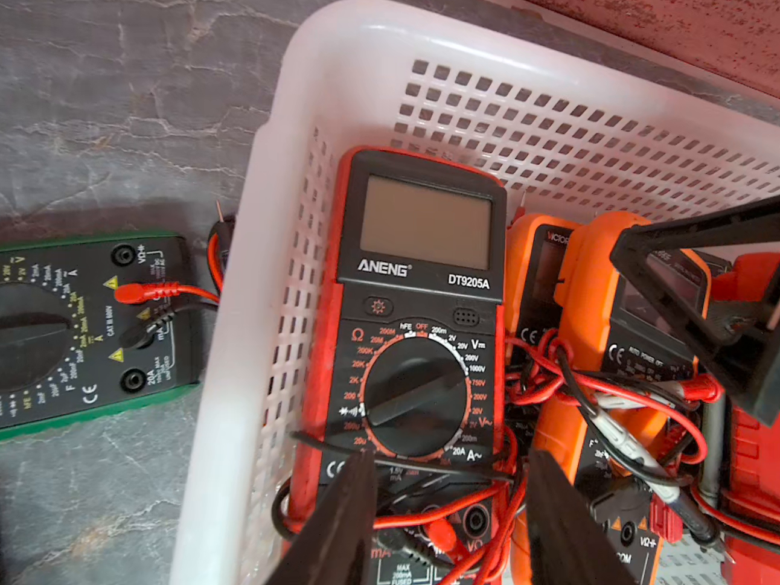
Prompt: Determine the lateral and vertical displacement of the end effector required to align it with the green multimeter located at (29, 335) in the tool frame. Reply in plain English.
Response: In the gripper frame, pointing the fingers straight at the green multimeter located at (29, 335) calls for a shift of 18.5 centimeters to the left and 2.7 centimeters down.

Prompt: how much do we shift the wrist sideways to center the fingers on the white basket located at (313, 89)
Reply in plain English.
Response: From here, 5.5 centimeters to the left.

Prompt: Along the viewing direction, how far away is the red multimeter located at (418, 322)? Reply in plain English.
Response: Its depth is about 18.2 centimeters.

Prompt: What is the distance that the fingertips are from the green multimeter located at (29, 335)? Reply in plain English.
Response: Around 20.4 centimeters to the green multimeter located at (29, 335).

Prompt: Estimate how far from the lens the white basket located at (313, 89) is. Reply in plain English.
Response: It's roughly 16.3 centimeters from the lens.

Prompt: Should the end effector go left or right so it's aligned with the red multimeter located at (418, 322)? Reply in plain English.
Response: My answer: left.

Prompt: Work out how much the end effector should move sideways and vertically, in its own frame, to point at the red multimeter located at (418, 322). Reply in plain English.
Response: To center the red multimeter located at (418, 322) on the tool axis, the gripper moves 1.4 centimeters to the left and 2.4 centimeters down.

